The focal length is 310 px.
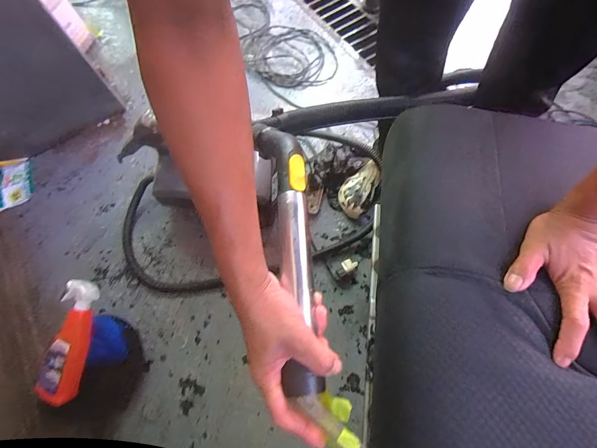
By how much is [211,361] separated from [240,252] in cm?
67.9

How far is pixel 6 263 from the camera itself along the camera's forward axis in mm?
961

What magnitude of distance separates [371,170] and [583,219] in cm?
64.6

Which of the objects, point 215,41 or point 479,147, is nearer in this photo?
point 215,41

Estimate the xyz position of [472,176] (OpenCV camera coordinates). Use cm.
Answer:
(21.8, -6.0, 39.4)

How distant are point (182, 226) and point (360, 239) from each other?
1.852 feet

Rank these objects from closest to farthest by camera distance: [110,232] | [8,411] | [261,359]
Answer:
1. [261,359]
2. [8,411]
3. [110,232]

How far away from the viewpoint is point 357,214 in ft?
3.125

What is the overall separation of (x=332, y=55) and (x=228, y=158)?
1.172 m

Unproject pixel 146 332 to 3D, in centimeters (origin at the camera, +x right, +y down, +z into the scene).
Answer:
(-42.9, 30.7, 88.6)

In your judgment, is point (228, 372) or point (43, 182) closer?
point (228, 372)

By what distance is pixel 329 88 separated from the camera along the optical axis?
3.959ft

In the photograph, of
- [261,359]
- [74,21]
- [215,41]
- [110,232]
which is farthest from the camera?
[74,21]

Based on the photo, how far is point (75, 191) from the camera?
3.671ft

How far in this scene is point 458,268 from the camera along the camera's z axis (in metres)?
0.345

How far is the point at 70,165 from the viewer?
1.147m

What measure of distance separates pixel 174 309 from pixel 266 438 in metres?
0.419

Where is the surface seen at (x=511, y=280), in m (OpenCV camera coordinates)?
(0.225, 0.060, 0.332)

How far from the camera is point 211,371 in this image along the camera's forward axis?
0.832 metres

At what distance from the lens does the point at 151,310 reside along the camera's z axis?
913 millimetres

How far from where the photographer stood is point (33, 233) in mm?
1037

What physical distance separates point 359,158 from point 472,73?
0.529 metres

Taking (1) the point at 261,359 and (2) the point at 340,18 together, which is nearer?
(1) the point at 261,359
